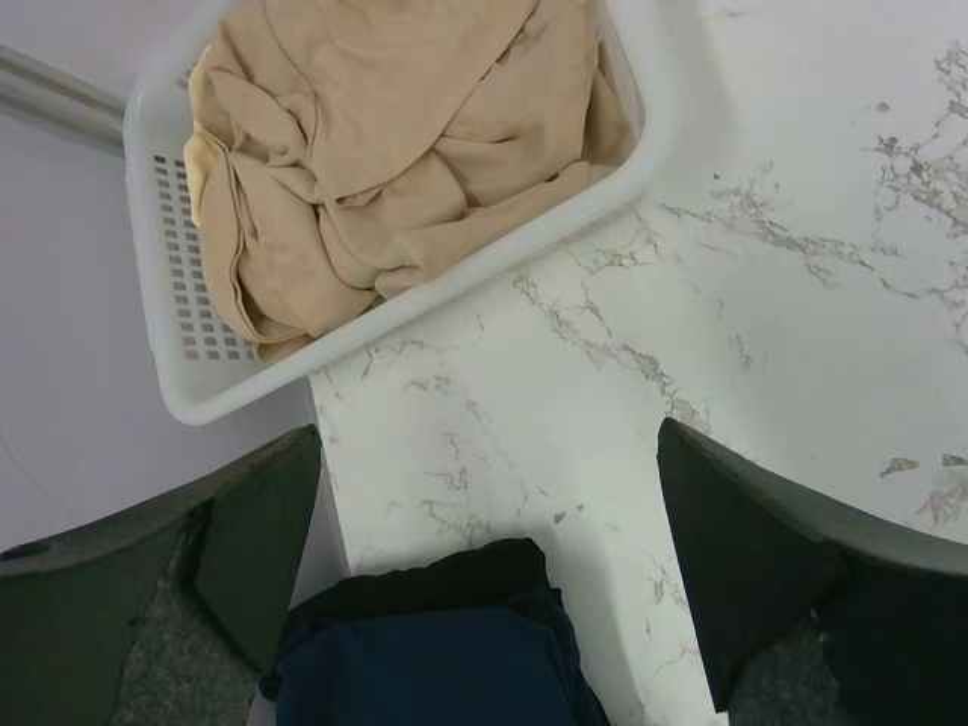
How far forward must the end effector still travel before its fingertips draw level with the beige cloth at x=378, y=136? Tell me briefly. The beige cloth at x=378, y=136: 9.8 in.
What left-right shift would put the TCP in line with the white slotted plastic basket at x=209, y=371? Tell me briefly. Something like 7.4 in left.
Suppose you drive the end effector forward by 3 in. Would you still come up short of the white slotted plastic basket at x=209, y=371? Yes
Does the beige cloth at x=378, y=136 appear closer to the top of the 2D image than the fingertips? Yes.
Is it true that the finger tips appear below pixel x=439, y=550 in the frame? No.
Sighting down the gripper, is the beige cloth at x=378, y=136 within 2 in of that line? No
